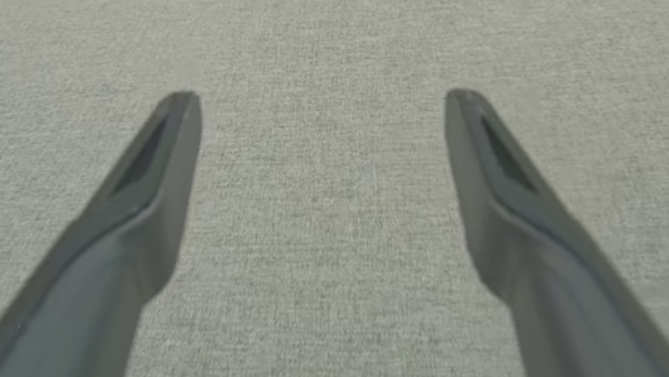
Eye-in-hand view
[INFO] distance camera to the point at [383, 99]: 10.1 in
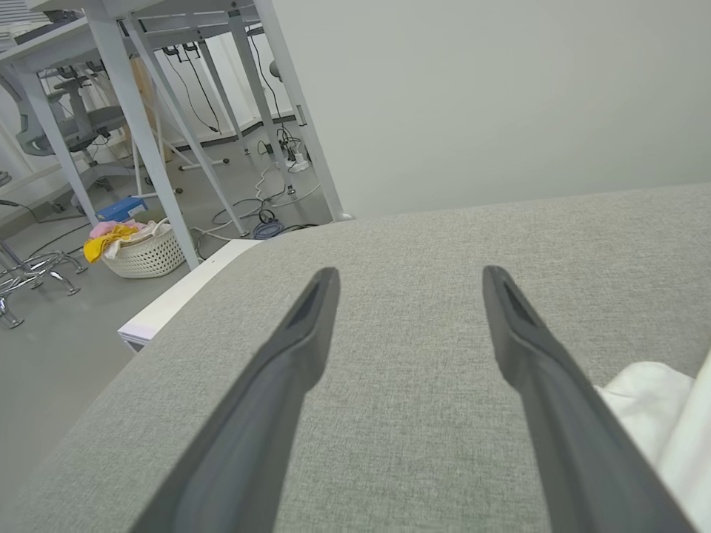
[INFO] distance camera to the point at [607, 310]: 7.9 in
